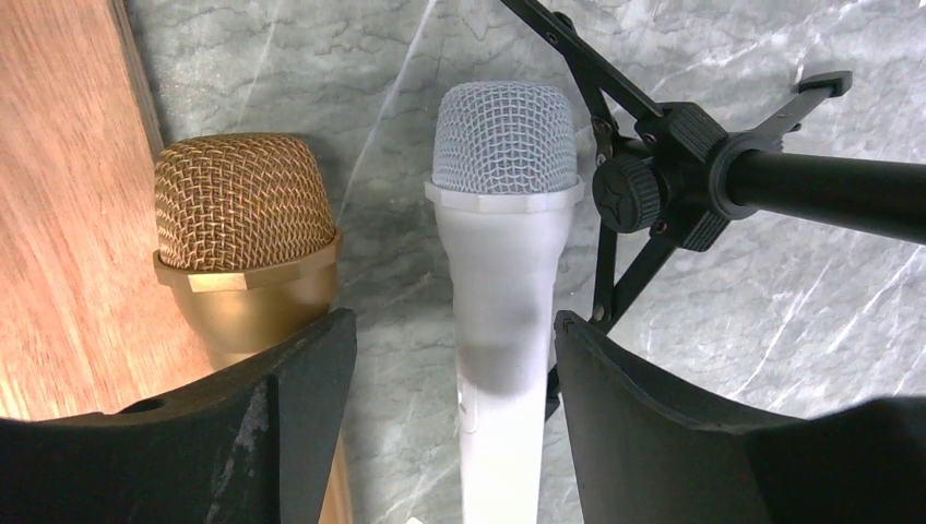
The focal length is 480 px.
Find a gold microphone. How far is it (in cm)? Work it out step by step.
Location: (249, 237)
Edge pixels: (155, 270), (329, 212)
Size in the image = √((329 − 155)² + (270 − 212)²) = 183 px
Physical size ≈ 4.5 cm
Distance = focal length × physical size ÷ size in the image = 480 × 4.5 ÷ 183 = 11.8 cm
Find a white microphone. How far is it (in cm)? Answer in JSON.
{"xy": [502, 190], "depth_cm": 12.5}
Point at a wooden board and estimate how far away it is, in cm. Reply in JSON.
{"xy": [101, 348], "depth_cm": 14.4}
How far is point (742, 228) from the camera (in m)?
0.221
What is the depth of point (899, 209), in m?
0.086
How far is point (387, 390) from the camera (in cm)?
19.1
